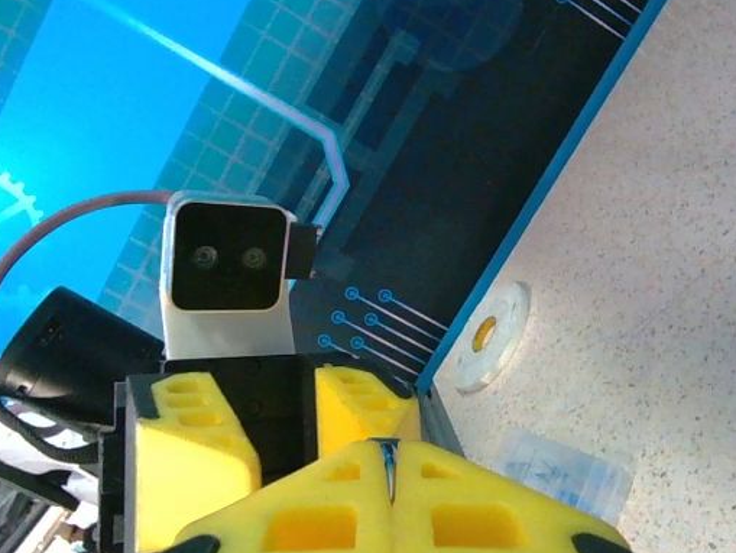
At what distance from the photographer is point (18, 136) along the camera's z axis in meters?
0.670

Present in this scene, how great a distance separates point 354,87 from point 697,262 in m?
0.453

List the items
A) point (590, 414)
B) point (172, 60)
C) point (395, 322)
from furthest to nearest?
point (395, 322) → point (172, 60) → point (590, 414)

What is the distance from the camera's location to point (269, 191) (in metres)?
0.702

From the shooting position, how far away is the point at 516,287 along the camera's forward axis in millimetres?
568

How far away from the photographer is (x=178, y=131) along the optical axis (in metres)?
0.679

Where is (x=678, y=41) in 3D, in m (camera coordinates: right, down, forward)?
(0.302, -0.228, 0.530)

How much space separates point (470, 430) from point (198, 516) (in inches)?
16.63

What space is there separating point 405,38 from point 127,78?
1.086 feet

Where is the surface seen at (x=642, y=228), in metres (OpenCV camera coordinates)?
(0.213, -0.038, 0.431)

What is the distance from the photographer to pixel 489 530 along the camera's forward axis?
72 mm

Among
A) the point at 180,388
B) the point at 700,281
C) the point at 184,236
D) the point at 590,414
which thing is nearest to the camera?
the point at 180,388

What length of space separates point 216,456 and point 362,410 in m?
0.048

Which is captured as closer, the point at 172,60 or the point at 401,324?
the point at 172,60

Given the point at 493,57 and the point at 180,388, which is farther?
the point at 493,57

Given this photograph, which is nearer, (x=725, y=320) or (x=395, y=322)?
(x=725, y=320)

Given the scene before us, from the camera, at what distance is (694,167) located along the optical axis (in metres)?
0.408

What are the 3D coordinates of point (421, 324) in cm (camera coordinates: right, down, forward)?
(7.1, 6.4, 75.3)

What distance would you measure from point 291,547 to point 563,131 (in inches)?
28.35

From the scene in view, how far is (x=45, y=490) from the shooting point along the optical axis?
475mm

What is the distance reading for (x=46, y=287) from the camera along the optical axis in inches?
28.03

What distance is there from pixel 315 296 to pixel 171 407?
57.6 cm

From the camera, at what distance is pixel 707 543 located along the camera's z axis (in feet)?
0.838
